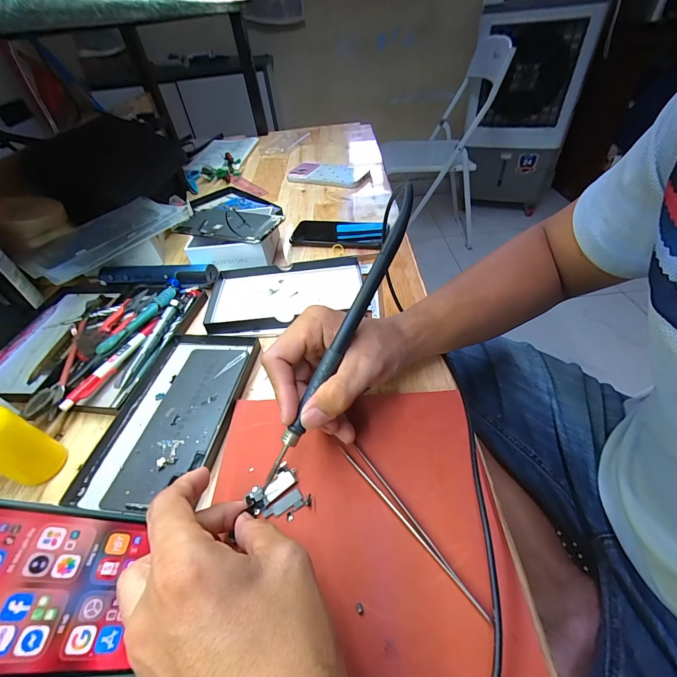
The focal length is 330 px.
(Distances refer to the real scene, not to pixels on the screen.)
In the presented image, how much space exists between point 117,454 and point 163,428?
0.123 ft

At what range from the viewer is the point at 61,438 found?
29.2 cm

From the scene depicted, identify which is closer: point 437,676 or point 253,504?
point 437,676

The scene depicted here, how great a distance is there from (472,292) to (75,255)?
0.457 metres

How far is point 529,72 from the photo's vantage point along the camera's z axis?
1.287 meters

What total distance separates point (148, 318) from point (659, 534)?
0.512 m

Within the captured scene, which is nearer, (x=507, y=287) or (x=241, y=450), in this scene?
(x=241, y=450)

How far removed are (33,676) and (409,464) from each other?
0.224 m

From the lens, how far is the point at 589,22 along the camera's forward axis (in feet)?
3.684

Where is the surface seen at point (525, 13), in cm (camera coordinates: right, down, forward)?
(63.4, -109.6, 111.1)

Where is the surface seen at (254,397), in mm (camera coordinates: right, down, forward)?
(-78, 55, 306)

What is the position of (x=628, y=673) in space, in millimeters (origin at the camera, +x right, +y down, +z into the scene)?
(244, 282, 274)

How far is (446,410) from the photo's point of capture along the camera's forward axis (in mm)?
268

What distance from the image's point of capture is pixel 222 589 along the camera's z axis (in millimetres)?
131

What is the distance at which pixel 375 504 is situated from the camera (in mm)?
226

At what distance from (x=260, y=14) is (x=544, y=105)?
1142 mm

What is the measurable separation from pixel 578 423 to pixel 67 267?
648 mm

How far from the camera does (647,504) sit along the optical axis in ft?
0.917

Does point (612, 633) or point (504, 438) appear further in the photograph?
point (504, 438)

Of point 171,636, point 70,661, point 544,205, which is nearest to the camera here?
point 171,636

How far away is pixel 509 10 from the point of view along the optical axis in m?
1.115

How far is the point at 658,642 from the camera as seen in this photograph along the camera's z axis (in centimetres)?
27.7

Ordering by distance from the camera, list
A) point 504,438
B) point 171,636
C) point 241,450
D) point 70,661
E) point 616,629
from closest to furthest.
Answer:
point 171,636, point 70,661, point 241,450, point 616,629, point 504,438
